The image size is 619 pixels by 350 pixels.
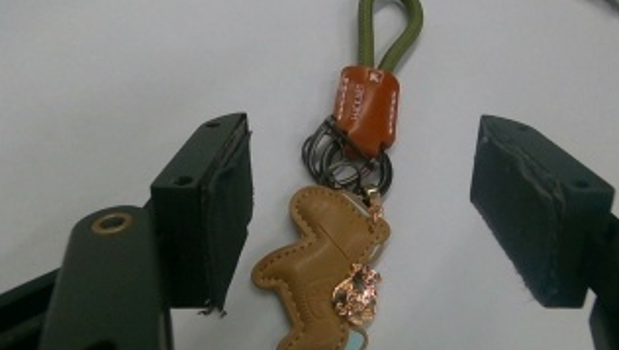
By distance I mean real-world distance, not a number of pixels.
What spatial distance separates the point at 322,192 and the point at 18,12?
0.139m

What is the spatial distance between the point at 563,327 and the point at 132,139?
6.69 inches

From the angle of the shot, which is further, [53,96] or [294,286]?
[53,96]

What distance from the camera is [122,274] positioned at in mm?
63

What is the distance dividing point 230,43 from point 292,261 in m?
0.099

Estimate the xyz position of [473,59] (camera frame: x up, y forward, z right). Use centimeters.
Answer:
(5.8, 20.4, 8.2)

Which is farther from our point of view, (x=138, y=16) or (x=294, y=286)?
(x=138, y=16)

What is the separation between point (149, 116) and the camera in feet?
0.525

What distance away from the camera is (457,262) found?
0.511 feet

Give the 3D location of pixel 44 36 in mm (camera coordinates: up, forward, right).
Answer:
(54, 167, -102)

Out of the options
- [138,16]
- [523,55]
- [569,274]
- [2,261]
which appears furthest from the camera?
[523,55]

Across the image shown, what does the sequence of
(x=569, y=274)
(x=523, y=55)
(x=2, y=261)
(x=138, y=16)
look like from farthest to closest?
1. (x=523, y=55)
2. (x=138, y=16)
3. (x=2, y=261)
4. (x=569, y=274)

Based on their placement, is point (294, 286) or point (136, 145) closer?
point (294, 286)

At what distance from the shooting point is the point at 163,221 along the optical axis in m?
0.077

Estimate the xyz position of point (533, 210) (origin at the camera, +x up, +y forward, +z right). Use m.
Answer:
(-0.007, 0.081, 0.044)

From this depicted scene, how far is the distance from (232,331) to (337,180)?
0.202 feet

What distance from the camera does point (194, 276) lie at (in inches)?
3.15

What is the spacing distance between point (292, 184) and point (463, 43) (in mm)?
120

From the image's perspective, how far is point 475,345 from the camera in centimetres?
14.4

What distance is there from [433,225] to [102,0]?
0.164 meters

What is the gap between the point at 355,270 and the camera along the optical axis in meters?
0.138

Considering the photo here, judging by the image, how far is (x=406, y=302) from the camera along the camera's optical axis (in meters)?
0.146

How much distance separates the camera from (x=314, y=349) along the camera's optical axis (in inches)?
5.04
